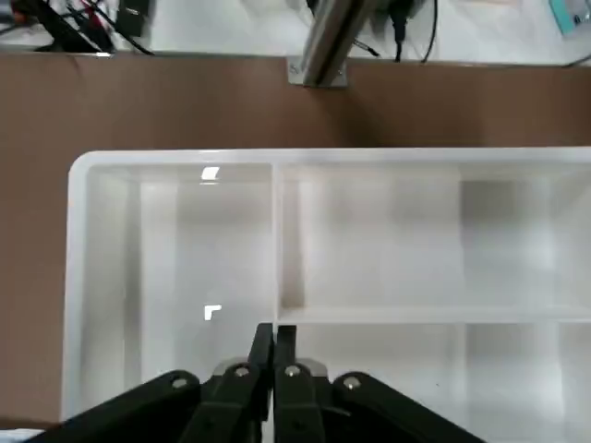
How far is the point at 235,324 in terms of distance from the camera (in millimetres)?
187

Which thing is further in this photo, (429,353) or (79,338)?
(429,353)

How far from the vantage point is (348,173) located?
0.173 meters

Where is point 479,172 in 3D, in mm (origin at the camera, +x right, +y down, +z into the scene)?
(91, -27, 178)

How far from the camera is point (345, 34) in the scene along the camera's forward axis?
35.9cm

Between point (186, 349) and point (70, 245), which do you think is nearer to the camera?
point (70, 245)

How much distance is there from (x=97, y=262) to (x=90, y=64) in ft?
1.216

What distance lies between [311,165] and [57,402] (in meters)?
0.408

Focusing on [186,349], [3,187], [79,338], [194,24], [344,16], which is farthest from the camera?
[194,24]

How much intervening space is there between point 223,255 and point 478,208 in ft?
0.457

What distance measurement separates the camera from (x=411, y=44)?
1.631 ft

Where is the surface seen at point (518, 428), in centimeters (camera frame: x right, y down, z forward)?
(11.6, 10.6, 18.6)

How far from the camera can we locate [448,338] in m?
0.192

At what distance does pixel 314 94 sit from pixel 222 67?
0.121 metres

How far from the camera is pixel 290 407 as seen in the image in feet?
0.280

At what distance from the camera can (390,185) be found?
0.624 ft

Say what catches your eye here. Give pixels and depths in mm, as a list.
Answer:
- partition (369, 239): 190 mm

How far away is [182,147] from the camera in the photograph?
431mm
